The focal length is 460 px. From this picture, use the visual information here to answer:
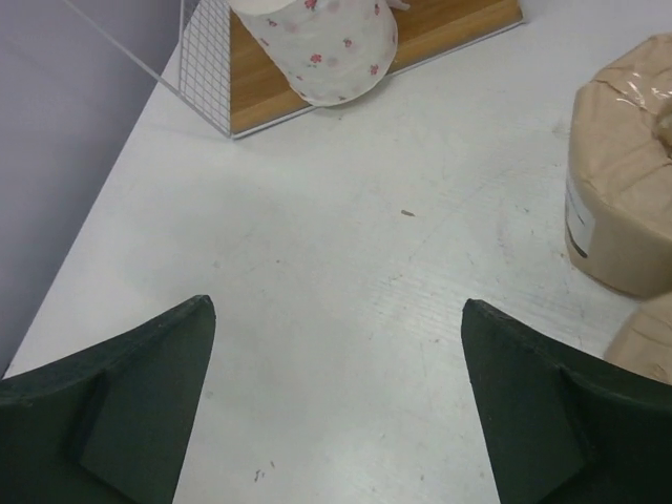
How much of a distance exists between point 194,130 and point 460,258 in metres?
0.340

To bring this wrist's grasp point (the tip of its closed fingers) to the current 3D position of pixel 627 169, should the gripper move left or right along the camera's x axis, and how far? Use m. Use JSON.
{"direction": "right", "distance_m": 0.128}

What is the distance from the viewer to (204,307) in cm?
14.1

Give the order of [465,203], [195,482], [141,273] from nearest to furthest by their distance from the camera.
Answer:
[465,203]
[195,482]
[141,273]

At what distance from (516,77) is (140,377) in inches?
14.33

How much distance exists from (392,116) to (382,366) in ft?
0.710

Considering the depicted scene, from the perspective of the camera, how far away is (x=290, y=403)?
1.193 ft

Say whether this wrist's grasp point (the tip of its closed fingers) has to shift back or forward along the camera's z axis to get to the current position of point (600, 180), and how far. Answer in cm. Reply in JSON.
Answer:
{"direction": "forward", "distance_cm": 5.2}

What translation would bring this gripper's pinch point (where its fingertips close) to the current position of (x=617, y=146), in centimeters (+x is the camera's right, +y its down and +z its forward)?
(12.7, -6.6, 5.2)

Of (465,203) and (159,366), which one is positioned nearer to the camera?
(159,366)

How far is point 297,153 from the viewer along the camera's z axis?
1.440 ft

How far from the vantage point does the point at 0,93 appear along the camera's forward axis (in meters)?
0.487

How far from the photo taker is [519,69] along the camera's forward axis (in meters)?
0.361

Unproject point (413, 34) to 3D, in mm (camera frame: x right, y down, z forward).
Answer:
(69, -194, 402)

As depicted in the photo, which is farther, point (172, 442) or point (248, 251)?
point (248, 251)

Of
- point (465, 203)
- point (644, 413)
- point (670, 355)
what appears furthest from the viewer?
point (465, 203)

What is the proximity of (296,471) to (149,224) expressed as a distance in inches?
12.08

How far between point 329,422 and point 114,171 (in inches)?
16.15

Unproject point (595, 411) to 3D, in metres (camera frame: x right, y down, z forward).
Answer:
(0.041, 0.025, 0.071)

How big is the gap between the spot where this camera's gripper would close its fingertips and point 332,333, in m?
0.222

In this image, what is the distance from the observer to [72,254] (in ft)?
1.797

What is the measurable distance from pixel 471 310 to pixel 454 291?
0.197 m

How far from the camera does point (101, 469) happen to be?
8.2cm

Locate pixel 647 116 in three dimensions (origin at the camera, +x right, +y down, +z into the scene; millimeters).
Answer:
(141, -62, 201)

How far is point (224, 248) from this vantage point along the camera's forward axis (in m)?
0.444

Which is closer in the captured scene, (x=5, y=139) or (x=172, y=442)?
(x=172, y=442)

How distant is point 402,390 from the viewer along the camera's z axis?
0.328 meters
